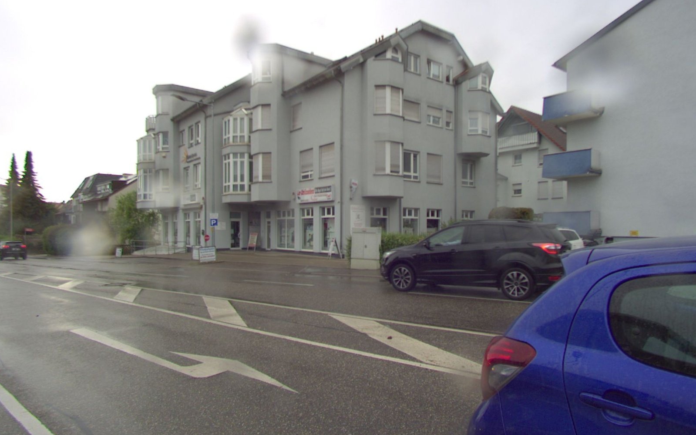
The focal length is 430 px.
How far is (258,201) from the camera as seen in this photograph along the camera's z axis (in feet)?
84.1

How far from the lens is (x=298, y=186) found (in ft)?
83.5

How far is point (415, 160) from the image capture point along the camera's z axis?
26.1 meters

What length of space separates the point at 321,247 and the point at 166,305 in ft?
48.8

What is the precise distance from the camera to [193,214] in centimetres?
3036

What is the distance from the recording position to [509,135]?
42.1 metres

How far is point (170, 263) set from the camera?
24446mm

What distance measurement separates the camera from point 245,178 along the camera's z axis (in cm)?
2710

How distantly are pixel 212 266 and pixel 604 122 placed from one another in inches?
760

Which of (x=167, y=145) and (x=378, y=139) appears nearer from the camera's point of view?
(x=378, y=139)

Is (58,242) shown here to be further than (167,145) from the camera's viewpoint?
Yes

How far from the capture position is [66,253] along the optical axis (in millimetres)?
38473

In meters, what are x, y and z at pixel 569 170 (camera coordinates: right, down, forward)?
(9.90, -2.02, 19.75)

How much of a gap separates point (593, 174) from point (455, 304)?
14.6 m

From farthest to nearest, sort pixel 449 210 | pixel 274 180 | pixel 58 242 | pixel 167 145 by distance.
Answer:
pixel 58 242 → pixel 167 145 → pixel 449 210 → pixel 274 180

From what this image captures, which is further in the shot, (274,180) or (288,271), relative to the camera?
(274,180)

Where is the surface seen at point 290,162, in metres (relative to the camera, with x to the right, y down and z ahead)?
(-3.48, -3.21, 26.13)

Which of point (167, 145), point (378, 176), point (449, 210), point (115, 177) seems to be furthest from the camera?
point (115, 177)

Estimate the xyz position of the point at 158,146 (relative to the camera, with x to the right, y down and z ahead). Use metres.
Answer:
(-14.67, -5.34, 33.40)

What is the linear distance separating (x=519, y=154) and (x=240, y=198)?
26313 mm

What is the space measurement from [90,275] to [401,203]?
1547 cm

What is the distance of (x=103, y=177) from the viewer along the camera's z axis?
71726 mm

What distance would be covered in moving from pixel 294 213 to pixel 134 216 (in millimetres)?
18112
